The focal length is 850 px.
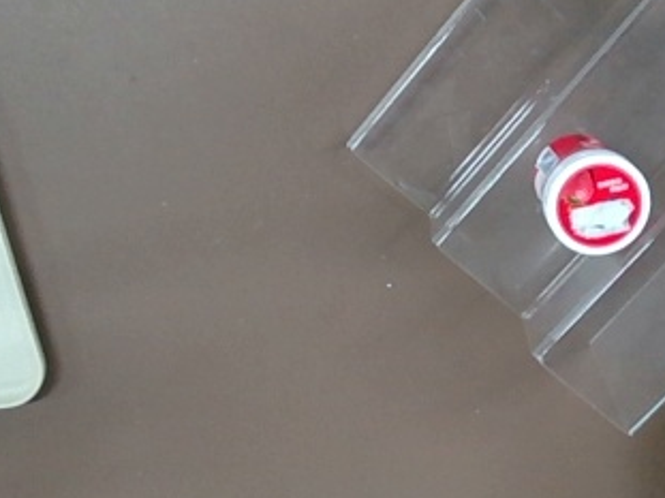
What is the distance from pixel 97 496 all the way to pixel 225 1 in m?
0.384

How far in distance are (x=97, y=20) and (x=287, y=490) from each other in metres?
0.364

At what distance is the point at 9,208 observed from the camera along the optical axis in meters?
0.628

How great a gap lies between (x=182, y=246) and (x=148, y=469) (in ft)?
0.589

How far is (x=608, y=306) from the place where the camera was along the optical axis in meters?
0.565

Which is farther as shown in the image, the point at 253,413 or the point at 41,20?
the point at 253,413

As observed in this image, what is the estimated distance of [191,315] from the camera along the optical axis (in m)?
0.635

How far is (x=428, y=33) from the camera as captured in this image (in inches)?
21.97

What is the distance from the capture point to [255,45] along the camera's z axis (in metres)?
0.575

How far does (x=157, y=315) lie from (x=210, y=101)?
0.161 meters

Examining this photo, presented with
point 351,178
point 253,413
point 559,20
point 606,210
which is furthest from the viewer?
point 253,413

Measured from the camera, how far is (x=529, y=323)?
0.593 meters

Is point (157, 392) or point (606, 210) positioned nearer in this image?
point (606, 210)

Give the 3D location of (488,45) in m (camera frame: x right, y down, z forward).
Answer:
(0.103, -0.135, 0.554)

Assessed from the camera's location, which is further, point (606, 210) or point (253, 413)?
point (253, 413)

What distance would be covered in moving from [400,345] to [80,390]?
9.35 inches

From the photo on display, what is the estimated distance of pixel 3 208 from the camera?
628 millimetres

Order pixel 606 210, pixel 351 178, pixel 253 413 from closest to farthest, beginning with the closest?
1. pixel 606 210
2. pixel 351 178
3. pixel 253 413

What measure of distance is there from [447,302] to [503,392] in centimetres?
8.3

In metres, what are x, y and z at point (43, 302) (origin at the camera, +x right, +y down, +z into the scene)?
(-0.201, 0.038, 0.645)

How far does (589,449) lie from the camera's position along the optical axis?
0.632 metres

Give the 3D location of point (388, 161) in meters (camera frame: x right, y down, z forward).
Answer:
(0.039, -0.060, 0.585)

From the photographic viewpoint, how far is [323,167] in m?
0.594
